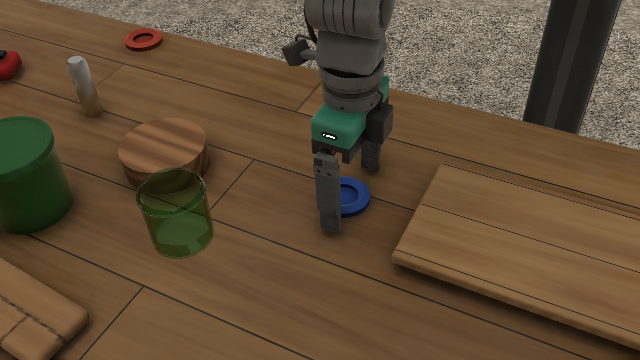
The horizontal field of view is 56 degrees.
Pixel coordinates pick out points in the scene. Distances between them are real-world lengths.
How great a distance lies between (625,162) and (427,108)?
0.280 meters

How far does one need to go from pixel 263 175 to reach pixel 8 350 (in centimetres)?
36.1

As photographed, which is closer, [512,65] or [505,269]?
[505,269]

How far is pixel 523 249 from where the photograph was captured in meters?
0.676

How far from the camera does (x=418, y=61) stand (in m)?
2.383

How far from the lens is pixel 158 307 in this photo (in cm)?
66.7

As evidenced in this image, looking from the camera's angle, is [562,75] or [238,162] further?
[562,75]

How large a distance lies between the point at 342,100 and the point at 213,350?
29.1cm

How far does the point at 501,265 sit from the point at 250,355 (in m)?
0.284

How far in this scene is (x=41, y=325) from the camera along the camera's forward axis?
63.4 cm

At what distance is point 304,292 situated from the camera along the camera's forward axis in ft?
2.216

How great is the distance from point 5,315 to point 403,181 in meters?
0.491

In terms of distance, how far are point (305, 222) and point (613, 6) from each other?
2.285 ft

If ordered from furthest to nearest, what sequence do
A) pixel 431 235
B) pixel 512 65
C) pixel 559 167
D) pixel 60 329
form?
pixel 512 65
pixel 559 167
pixel 431 235
pixel 60 329

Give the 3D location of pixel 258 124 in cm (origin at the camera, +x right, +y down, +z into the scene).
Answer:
(-9.1, -8.2, 90.1)

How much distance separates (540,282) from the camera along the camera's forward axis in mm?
642

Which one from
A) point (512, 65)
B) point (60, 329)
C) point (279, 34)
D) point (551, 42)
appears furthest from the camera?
point (279, 34)

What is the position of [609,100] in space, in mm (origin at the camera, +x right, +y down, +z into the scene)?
(1026, -282, 2155)

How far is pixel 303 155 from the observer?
2.776 feet

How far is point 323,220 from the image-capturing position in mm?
724

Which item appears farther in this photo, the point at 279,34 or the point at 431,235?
the point at 279,34

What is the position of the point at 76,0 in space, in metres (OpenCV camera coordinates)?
(-1.150, -0.847, 2.872)

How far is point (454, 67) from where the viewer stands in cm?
234.3
